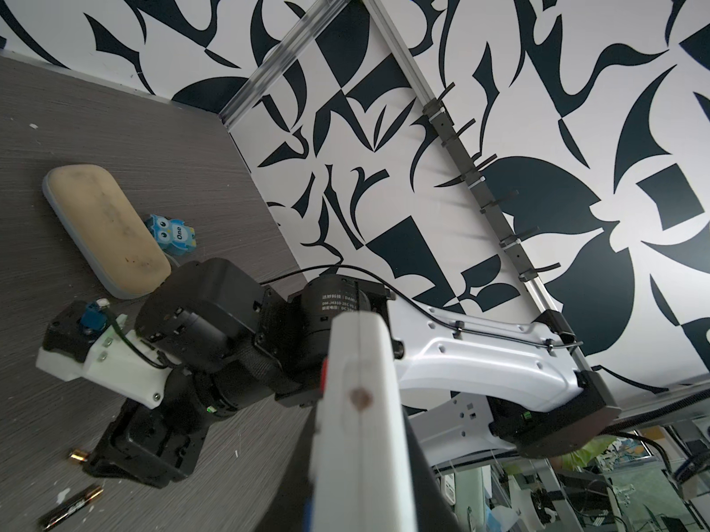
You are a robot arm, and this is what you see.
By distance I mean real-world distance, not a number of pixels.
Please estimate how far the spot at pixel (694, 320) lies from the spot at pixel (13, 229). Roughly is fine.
Around 1.04 meters.
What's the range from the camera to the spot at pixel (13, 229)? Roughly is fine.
Around 0.33 meters.
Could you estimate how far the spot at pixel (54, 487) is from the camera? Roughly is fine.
Around 0.29 meters.
